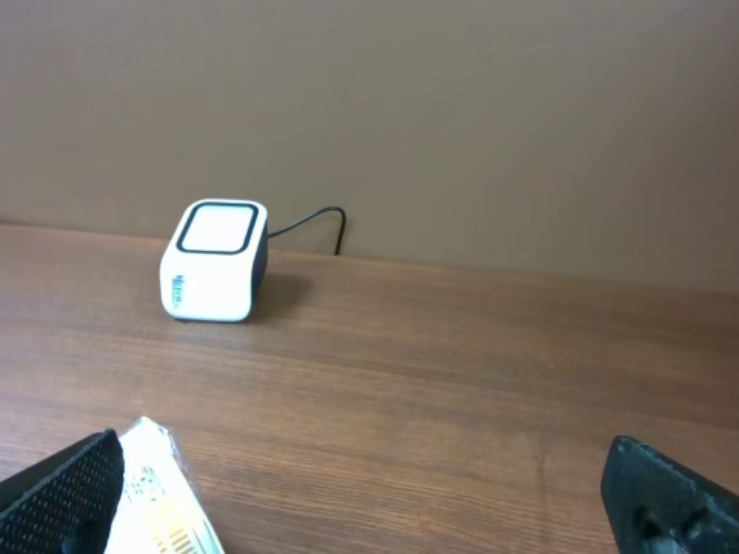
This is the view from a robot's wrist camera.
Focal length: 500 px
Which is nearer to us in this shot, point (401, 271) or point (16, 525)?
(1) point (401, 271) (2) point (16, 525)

2

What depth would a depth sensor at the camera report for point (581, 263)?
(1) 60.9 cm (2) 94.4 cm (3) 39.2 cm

1

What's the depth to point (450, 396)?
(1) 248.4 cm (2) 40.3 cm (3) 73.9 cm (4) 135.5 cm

2

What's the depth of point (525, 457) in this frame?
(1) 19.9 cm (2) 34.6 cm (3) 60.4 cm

2

